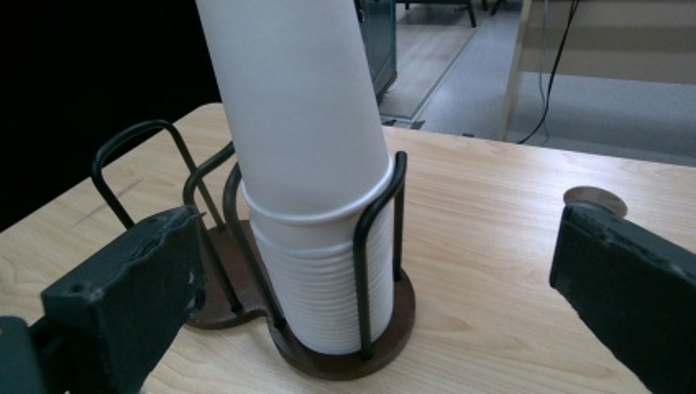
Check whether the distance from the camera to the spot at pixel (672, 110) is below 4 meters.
yep
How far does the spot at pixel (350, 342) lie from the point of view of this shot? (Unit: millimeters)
It's about 217 millimeters away.
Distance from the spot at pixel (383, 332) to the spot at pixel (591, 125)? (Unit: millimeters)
About 1801 millimeters apart.
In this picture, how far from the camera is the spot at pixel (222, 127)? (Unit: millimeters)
About 513 millimeters from the camera.
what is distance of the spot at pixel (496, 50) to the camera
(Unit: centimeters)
Somewhere near 243.4 centimeters.
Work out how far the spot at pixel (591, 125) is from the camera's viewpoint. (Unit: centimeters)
I'd say 161.0 centimeters.
